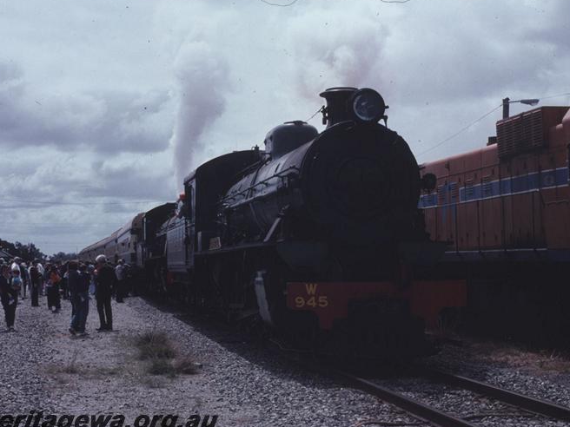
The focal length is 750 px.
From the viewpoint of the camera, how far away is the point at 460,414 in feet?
26.3

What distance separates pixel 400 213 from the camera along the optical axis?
11.7 meters

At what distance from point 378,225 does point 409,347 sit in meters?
1.91

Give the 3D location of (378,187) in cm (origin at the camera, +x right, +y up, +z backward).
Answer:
(144, 40, -1159)

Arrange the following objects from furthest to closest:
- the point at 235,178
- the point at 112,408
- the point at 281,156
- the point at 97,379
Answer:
the point at 235,178, the point at 281,156, the point at 97,379, the point at 112,408

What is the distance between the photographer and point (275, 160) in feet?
46.0

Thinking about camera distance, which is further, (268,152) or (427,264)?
(268,152)

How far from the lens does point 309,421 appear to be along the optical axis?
7752mm

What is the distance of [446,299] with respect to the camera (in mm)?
11059

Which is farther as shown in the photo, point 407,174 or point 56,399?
point 407,174

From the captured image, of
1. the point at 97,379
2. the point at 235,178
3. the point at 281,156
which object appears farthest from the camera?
the point at 235,178

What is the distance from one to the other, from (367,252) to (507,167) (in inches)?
187

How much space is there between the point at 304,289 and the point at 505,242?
5.84 metres

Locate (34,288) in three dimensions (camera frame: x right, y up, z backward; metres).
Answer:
(-9.47, -2.84, -28.28)

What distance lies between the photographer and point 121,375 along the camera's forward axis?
36.6ft

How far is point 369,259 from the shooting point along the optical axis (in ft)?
38.2

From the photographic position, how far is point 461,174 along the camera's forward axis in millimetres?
16680

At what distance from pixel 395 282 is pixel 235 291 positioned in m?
4.54

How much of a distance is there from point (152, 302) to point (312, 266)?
20.6 metres

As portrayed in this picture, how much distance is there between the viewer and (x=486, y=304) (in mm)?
15582

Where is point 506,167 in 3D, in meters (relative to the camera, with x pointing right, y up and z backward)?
(4.37, 0.90, -14.90)

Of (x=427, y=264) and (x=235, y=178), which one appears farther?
(x=235, y=178)

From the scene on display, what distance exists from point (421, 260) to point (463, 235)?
5572 millimetres
